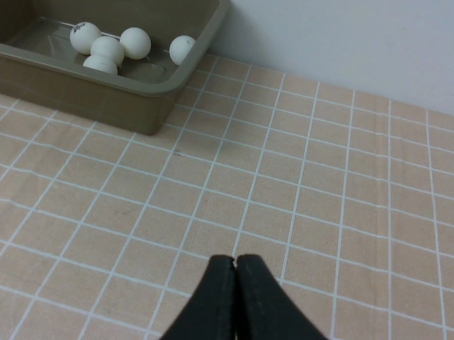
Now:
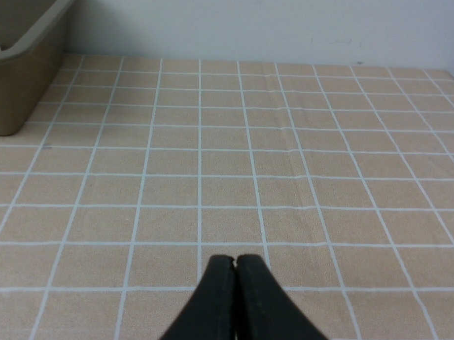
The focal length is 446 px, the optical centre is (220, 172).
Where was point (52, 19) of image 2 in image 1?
[204, 48]
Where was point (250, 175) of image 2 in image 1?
[337, 223]
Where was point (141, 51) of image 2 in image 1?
[267, 62]
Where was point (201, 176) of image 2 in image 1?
[295, 213]
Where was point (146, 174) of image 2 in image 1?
[250, 200]
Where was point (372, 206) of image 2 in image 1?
[438, 284]
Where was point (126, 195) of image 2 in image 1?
[232, 218]
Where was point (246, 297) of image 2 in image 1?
on the gripper
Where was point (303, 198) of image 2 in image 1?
[378, 259]
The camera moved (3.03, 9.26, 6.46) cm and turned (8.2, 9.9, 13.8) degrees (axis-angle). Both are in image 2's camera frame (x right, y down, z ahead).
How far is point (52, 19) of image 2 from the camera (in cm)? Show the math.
Same point in image 1: (204, 48)
Lens distortion: small
Corrected for the turn = (204, 48) rotated by (-8.2, -9.9, -13.8) degrees = (106, 128)
Shift in y = 128 - 19 = 109 px
Pixels from centre = 128 - 172 = -44 px
Depth = (focal length * move down - pixels from centre * move ahead) / shift = (446 * 9.26 - (-44) * 6.46) / 109 = (4129.96 - (-284.24)) / 109 = 4414.2 / 109 = 40.5 cm
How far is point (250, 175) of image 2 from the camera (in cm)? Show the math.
Same point in image 1: (337, 223)
Lens distortion: small
Corrected for the turn = (337, 223) rotated by (-8.2, -9.9, -13.8) degrees = (276, 266)
Shift in y = 266 - 175 = 91 px
Pixels from centre = 266 - 172 = 94 px
Depth = (focal length * move down - pixels from centre * move ahead) / shift = (446 * 9.26 - 94 * 6.46) / 91 = (4129.96 - 607.24) / 91 = 3522.72 / 91 = 38.7 cm
